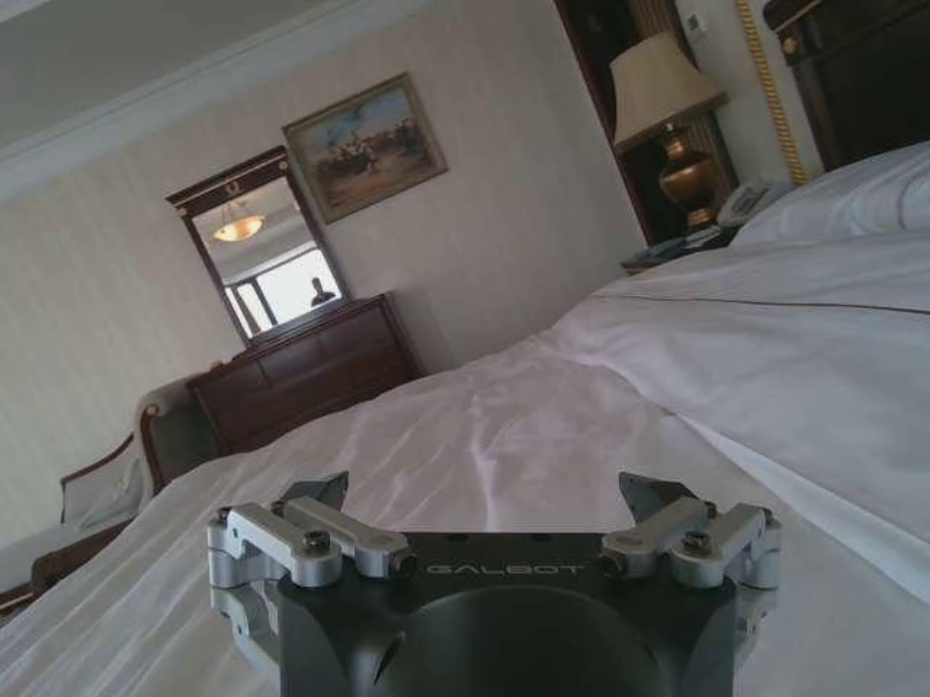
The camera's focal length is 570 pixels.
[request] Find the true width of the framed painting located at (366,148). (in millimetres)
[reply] Approximately 778 millimetres.
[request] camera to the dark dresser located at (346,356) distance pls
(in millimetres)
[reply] Approximately 3008 millimetres.
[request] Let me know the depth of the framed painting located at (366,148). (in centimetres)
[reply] Approximately 331.1 centimetres.
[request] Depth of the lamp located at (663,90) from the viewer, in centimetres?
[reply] Approximately 200.1 centimetres.
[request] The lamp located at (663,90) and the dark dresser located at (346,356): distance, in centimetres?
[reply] Approximately 190.6 centimetres.
